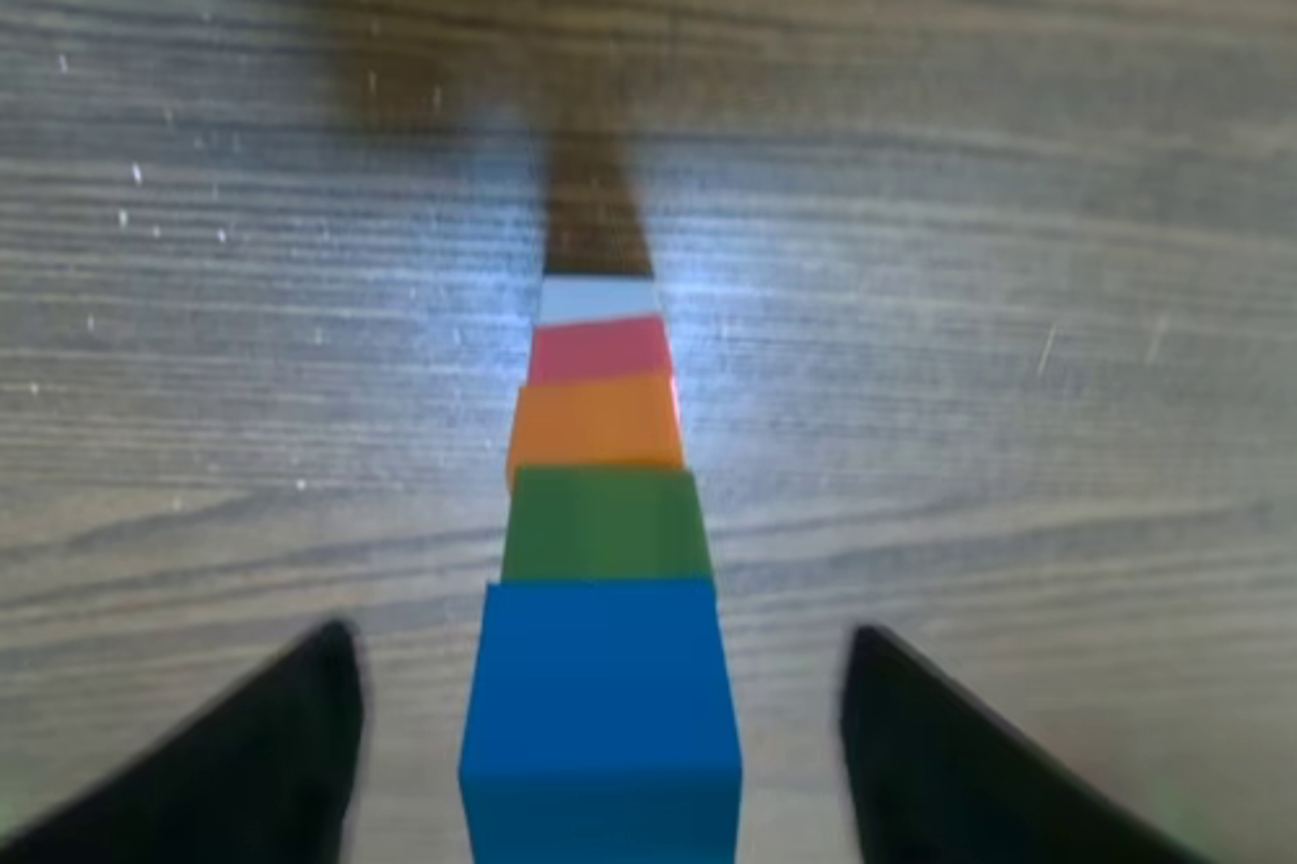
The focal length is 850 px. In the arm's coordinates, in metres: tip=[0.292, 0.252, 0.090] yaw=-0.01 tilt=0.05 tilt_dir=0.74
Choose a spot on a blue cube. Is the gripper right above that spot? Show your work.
Blue cube: pixel (603, 694)
Where the gripper would land: (608, 666)
Offset right in the picture ≈ -0.001 m
Offset up in the picture ≈ 0.009 m, ignoring height (the point only appears below the landing spot because of the viewpoint)
Picture right, in the arm's axes = (cos(yaw), sin(yaw)) = (cos(-0.01), sin(-0.01)) = (1.000, -0.010)
Picture up, in the arm's axes = (-sin(yaw), cos(yaw)) = (0.010, 1.000)
Move = offset right × picture right + offset up × picture up = -0.001 × (1.000, -0.010) + 0.009 × (0.010, 1.000) = (-0.001, 0.009) m
New position = tip + move = (0.292, 0.252) + (-0.001, 0.009) = (0.291, 0.261) m
Length of the move = √((-0.001)² + 0.009²) = 0.009 m
Lined up (within 0.02 m)? 0.009 < 0.02, so yes
